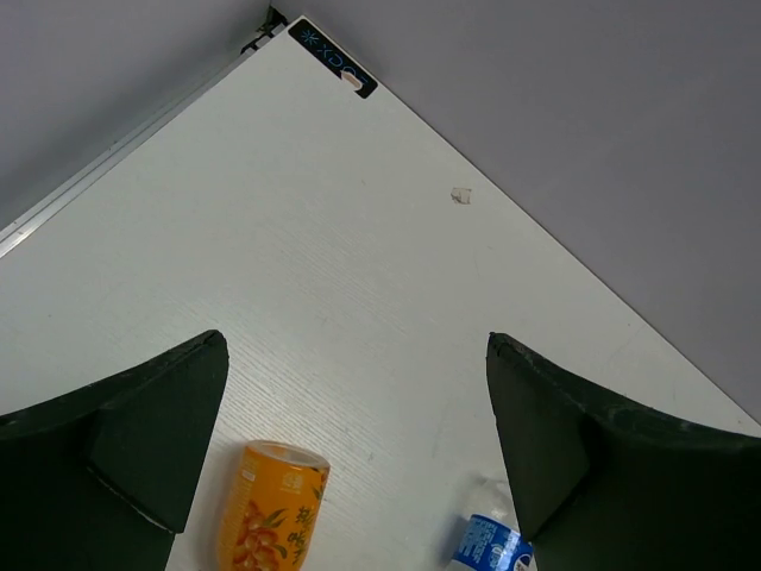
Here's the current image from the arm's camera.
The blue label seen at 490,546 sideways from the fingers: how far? 10.0 cm right
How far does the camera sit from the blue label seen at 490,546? 36.9 cm
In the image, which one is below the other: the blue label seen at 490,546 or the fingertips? the blue label seen at 490,546
